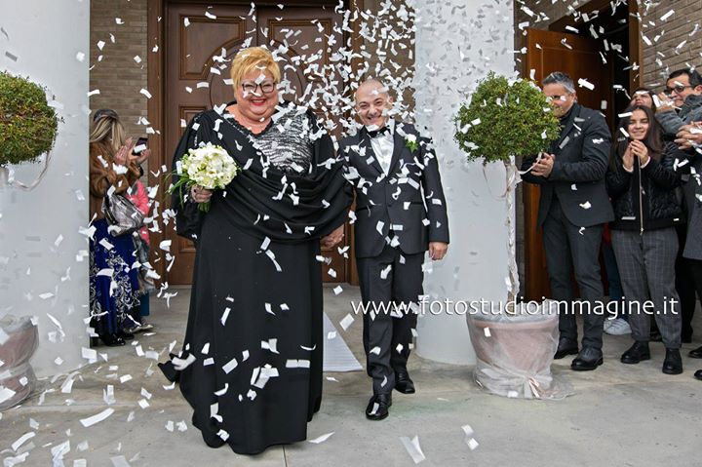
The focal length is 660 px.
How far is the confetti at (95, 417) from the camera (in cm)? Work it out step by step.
Edge pixels: (81, 424), (114, 410)
Real size ~ 19.9 cm
Size in the image = sqrt((114 - 81)**2 + (424 - 410)**2) = 36 px
Depth = focal length * real size / size in the image = 660 * 19.9 / 36 = 364.8 cm
